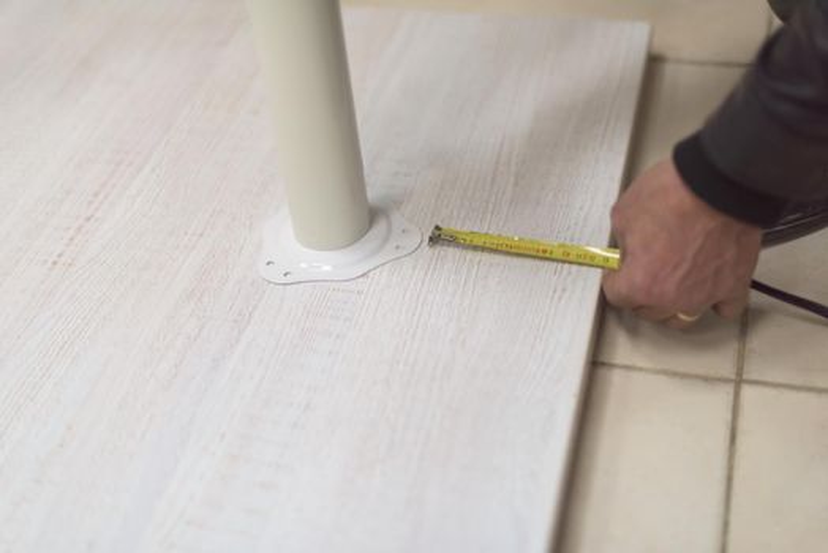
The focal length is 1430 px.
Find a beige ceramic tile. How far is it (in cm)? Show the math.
Pixel: (653, 144)
Opposite edges: (669, 368), (678, 65)
Size in the image = √((678 − 669)² + (368 − 65)²) = 303 px
Actual size ≈ 25.5 cm
Distance = focal length × actual size ÷ size in the image = 1430 × 25.5 ÷ 303 = 120.3 cm
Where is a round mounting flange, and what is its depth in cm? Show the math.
Pixel: (335, 261)
Opposite edges: (259, 261), (421, 237)
Size in the image = √((421 − 259)² + (261 − 237)²) = 164 px
Actual size ≈ 12.3 cm
Distance = focal length × actual size ÷ size in the image = 1430 × 12.3 ÷ 164 = 107.2 cm
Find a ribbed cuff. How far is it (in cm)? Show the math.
Pixel: (724, 187)
Opposite edges: (673, 152), (775, 221)
Size in the image = √((775 − 673)² + (221 − 152)²) = 123 px
Actual size ≈ 7.8 cm
Distance = focal length × actual size ÷ size in the image = 1430 × 7.8 ÷ 123 = 90.7 cm
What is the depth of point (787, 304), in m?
1.063
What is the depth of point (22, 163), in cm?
119.0
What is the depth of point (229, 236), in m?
1.110
